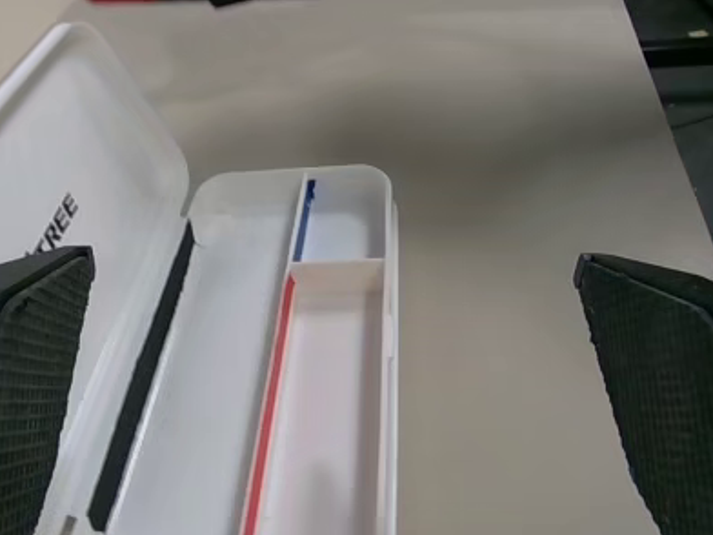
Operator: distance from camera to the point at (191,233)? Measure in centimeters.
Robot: I'd estimate 30.6 cm.
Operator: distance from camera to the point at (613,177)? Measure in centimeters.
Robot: I'd estimate 31.9 cm.
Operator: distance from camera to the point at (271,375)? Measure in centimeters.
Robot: I'd estimate 24.2 cm.
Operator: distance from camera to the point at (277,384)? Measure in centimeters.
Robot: I'd estimate 24.7 cm.
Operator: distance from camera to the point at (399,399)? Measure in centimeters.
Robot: I'd estimate 24.2 cm.
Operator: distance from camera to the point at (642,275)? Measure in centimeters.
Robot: I'd estimate 9.1 cm.
